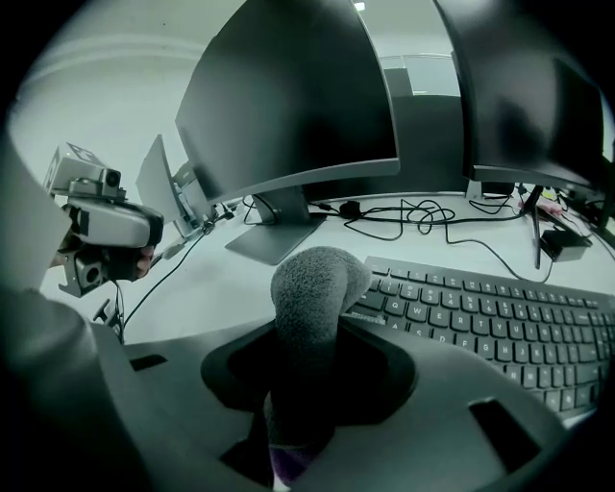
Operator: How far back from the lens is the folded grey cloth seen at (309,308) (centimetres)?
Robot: Approx. 8 centimetres.
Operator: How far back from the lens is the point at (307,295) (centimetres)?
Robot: Approx. 9 centimetres.
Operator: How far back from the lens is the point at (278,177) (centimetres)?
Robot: Approx. 21 centimetres.
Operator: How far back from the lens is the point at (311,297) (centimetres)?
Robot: Approx. 9 centimetres.
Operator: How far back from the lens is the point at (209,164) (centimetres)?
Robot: Approx. 30 centimetres.
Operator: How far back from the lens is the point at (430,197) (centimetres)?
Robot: Approx. 31 centimetres.
